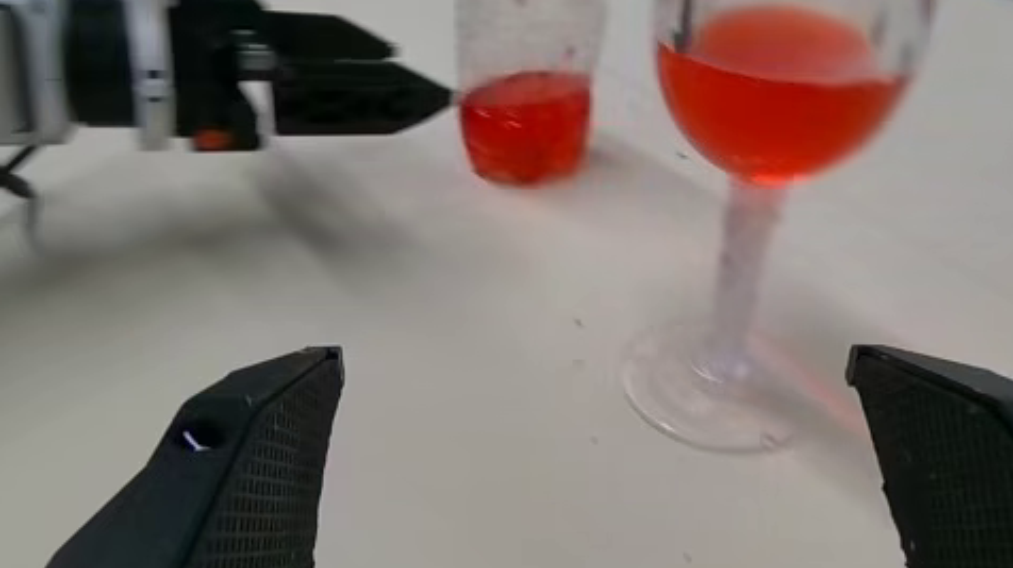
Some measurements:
Q: After spinning the image half a turn, is the drink on the left-hand side?
A: yes
Q: If the camera were level and pointing due south, would the drink be toward the east or west?
A: west
